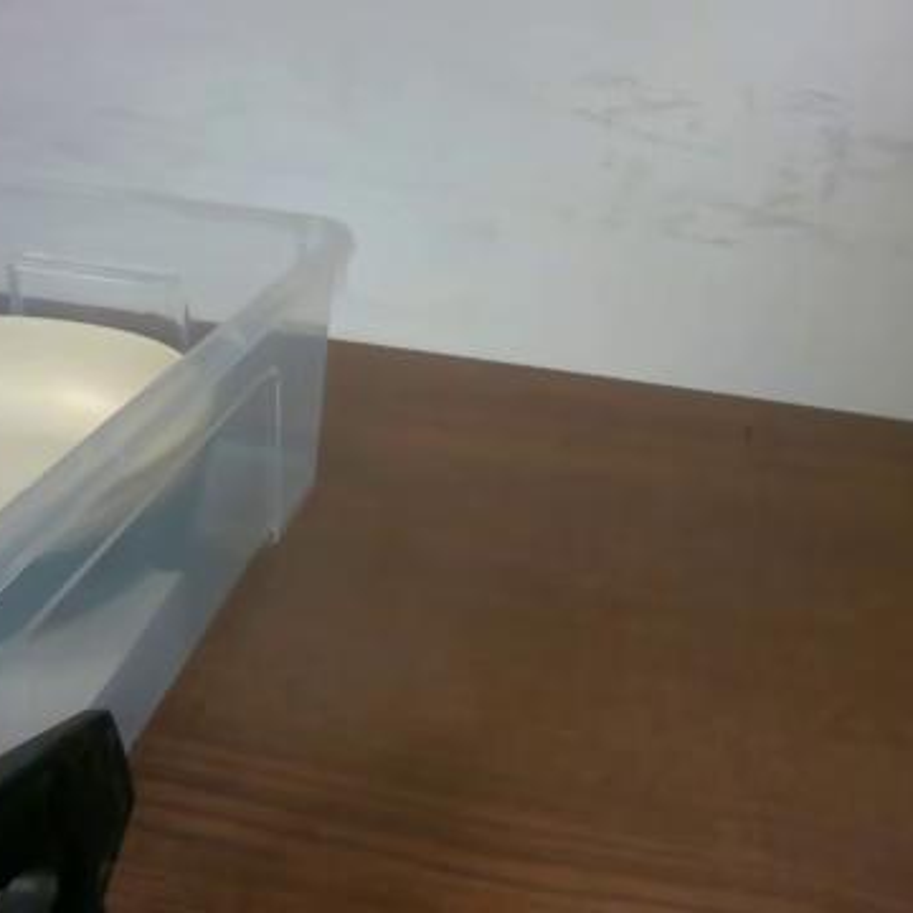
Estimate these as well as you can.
**Measure how far the container at (49, 625) is from the gripper's fingertips.
A. 31.1 centimetres
B. 17.2 centimetres**
B

